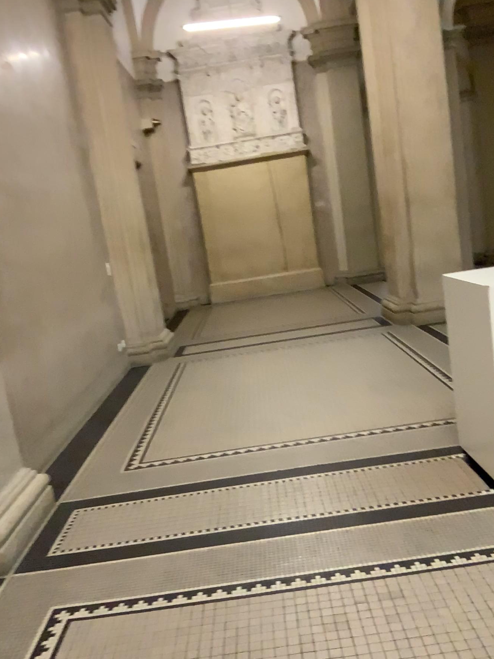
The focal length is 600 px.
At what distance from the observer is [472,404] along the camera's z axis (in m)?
3.02

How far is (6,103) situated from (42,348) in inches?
69.7

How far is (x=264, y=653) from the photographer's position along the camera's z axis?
204cm

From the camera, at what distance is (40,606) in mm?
2494

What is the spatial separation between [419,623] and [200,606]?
2.67 feet

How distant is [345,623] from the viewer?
2.11m

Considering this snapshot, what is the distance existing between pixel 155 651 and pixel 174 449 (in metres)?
1.97

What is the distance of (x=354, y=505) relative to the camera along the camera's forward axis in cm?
299

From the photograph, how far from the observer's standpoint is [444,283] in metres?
3.03

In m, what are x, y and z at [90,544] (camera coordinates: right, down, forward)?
(-0.76, 1.05, 2.94)

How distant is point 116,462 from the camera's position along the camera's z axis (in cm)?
397

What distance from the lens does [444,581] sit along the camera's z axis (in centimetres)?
224

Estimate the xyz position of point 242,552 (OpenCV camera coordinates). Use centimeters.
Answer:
(-2, 98, 264)

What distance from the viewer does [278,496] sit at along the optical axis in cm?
317

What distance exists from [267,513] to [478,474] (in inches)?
42.2

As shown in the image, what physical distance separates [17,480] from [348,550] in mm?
1771

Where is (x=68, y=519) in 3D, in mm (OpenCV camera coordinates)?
(-958, 1016, 3231)

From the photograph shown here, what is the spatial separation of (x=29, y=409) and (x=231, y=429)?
4.53ft
